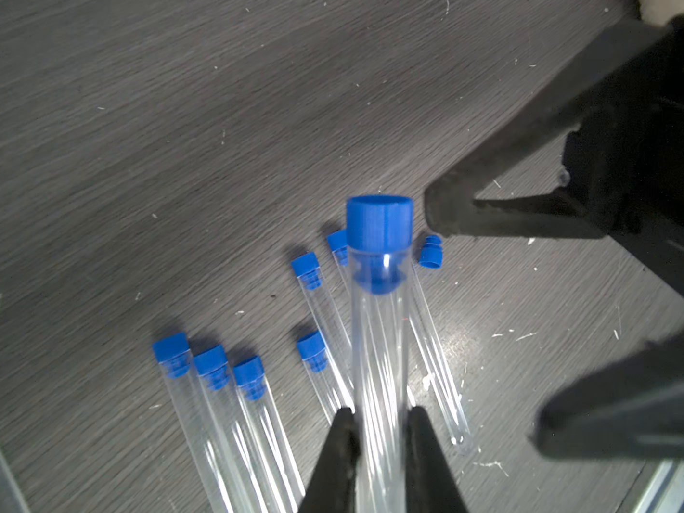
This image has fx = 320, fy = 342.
> What distance separates the spot at (x=259, y=282) from the camera?
a. 20.4 cm
b. 40.3 cm
c. 10.4 cm
d. 5.2 cm
a. 20.4 cm
> Nearer to camera: the spot at (x=144, y=237), or the spot at (x=336, y=35)?
a. the spot at (x=144, y=237)
b. the spot at (x=336, y=35)
a. the spot at (x=144, y=237)
> Please determine how far apart the spot at (x=288, y=457) and the spot at (x=89, y=463) are.
a. 15.6 cm
b. 10.0 cm
c. 24.4 cm
b. 10.0 cm
> What's the z-distance of the spot at (x=89, y=463) from the camera?
a. 17.9 cm
b. 38.1 cm
a. 17.9 cm
> Is it the case that the spot at (x=173, y=257) is closer to the camera than the spot at (x=468, y=189)?
a. No
b. Yes
a. No
> Please estimate how far the spot at (x=259, y=282) lies from the spot at (x=336, y=35).
a. 29.4 cm
b. 17.2 cm
b. 17.2 cm
